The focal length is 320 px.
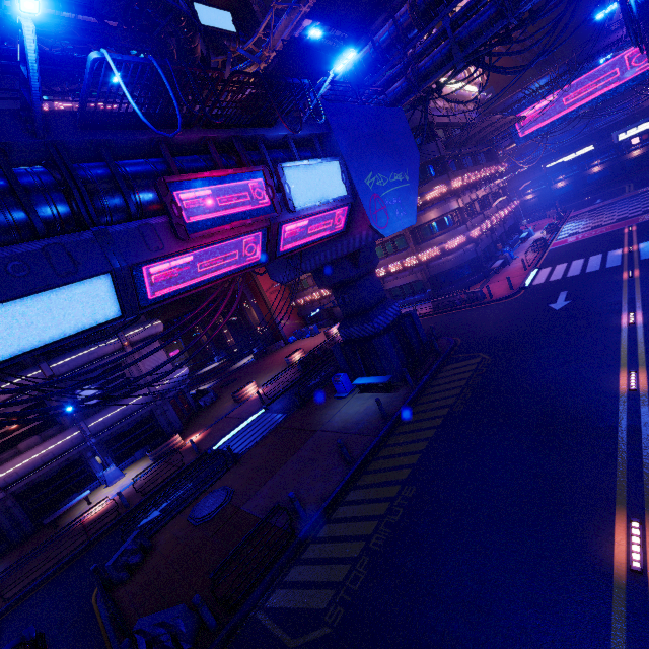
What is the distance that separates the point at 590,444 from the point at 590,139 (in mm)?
67027

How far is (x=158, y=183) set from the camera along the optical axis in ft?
26.5

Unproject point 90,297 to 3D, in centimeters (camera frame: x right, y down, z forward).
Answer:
(-546, -63, 758)

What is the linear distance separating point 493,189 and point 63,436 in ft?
148

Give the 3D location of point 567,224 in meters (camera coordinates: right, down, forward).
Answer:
(28.37, -11.67, 37.91)

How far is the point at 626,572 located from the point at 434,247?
85.0 feet

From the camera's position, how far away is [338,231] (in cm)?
1466

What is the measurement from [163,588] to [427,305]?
26.7m

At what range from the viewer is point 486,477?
31.5 feet

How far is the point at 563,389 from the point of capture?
11.7m

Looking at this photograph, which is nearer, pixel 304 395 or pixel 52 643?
pixel 52 643

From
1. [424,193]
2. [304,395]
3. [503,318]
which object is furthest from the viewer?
[424,193]

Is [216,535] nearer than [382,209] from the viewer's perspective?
Yes

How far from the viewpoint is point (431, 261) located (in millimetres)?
30234

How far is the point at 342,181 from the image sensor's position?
13.3 meters

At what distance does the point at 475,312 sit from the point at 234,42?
184 feet

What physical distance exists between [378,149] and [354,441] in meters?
13.8

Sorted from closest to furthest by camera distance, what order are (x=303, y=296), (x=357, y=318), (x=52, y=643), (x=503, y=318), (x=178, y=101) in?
(x=178, y=101) → (x=52, y=643) → (x=357, y=318) → (x=503, y=318) → (x=303, y=296)

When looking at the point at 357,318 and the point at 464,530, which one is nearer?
the point at 464,530

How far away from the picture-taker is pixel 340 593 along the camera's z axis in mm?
8219

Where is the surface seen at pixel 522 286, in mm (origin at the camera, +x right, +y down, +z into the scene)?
(14386, -2759, 23547)

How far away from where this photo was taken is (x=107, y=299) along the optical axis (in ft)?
26.0

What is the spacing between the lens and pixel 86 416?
76.1 feet
